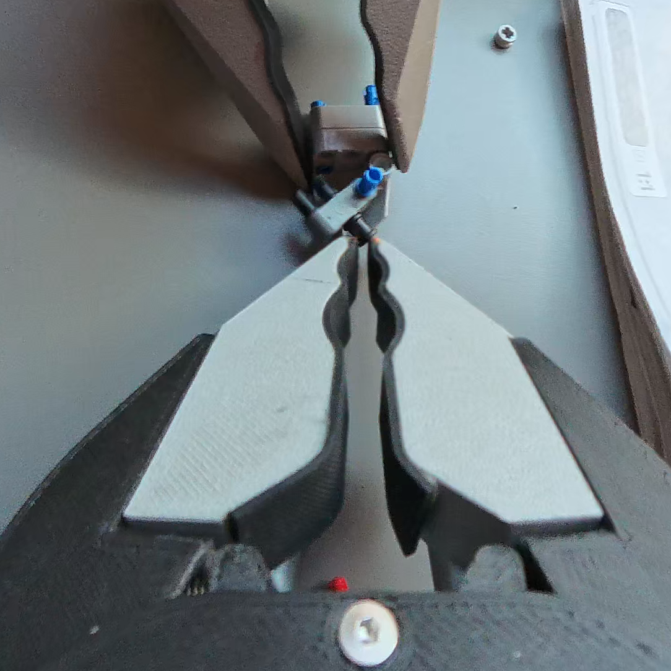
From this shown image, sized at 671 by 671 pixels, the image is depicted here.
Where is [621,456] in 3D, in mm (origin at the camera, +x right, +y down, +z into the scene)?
(42, 17, 73)

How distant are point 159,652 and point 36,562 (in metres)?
0.022

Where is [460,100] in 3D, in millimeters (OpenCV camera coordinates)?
(46, -86, 170)

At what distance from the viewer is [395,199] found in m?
0.160

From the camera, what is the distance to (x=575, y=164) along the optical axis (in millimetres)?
173

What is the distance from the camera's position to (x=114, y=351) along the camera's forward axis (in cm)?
14.1

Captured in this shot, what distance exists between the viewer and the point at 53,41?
0.496 ft

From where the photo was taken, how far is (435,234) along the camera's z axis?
16.0cm

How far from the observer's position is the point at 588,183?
172 millimetres

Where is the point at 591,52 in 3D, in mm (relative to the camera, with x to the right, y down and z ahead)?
(95, -105, 168)

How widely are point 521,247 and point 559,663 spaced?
13.7 centimetres

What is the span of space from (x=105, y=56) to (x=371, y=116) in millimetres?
86

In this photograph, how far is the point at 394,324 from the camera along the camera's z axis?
0.342 feet

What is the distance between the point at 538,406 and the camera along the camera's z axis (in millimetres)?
81

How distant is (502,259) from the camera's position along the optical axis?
0.533 feet
